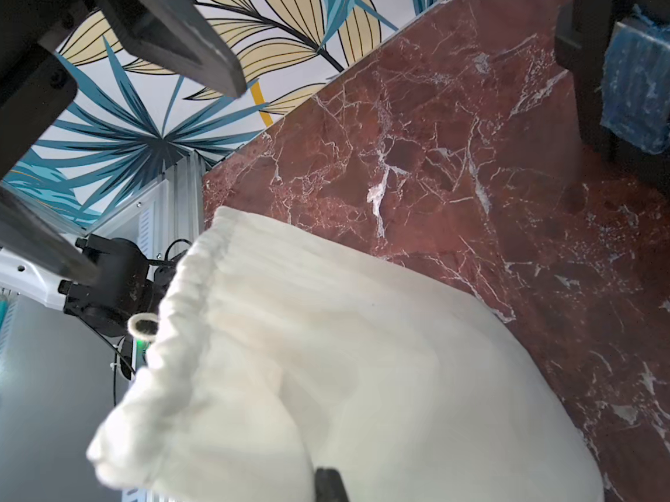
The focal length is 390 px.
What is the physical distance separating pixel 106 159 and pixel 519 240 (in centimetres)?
64.7

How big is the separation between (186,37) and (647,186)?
351 millimetres

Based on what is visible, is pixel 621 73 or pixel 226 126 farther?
pixel 226 126

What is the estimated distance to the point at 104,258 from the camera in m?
0.397

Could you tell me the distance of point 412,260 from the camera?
389mm

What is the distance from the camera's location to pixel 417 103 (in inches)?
18.87

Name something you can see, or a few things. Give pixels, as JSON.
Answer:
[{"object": "bag", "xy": [366, 356]}]

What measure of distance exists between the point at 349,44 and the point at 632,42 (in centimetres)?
46.2

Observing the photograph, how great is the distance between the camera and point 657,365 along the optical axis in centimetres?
27.0

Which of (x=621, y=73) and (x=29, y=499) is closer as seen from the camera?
(x=621, y=73)

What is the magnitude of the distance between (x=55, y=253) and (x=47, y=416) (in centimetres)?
61.6

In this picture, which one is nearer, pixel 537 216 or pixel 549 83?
pixel 537 216

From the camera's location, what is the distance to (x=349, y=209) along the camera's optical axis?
457 mm

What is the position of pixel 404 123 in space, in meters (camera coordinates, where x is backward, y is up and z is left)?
(-0.476, 0.140, -0.080)

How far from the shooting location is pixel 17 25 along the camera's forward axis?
0.134 m

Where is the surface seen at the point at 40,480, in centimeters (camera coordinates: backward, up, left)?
(-49.9, -29.0, 39.9)

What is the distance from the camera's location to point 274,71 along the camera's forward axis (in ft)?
2.044

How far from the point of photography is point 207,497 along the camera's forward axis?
0.067m
